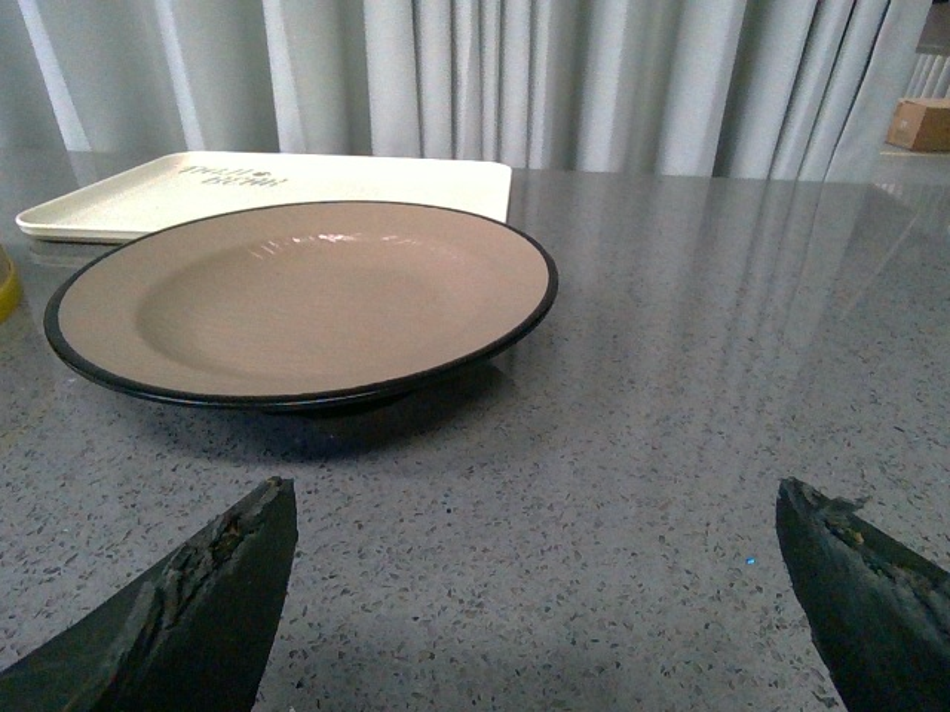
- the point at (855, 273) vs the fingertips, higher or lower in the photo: Higher.
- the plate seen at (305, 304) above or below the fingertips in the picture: Above.
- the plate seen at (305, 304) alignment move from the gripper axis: 10.0 centimeters left, then 6.2 centimeters down.
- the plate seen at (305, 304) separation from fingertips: 24.5 centimeters.
